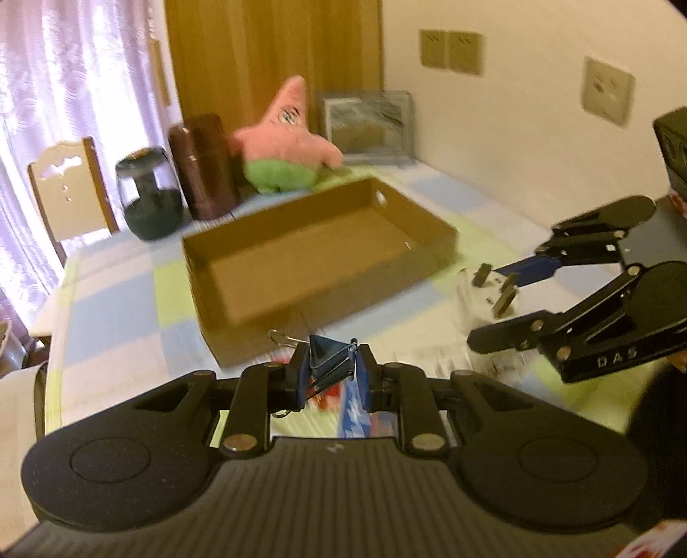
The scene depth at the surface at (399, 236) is 50.7 centimeters.
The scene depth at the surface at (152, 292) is 43.5 centimeters.
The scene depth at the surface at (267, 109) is 62.1 centimeters.
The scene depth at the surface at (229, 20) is 46.3 centimeters.
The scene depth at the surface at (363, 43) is 63.5 centimeters.
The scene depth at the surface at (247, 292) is 42.6 centimeters.
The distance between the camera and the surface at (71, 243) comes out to 105.1 centimeters.
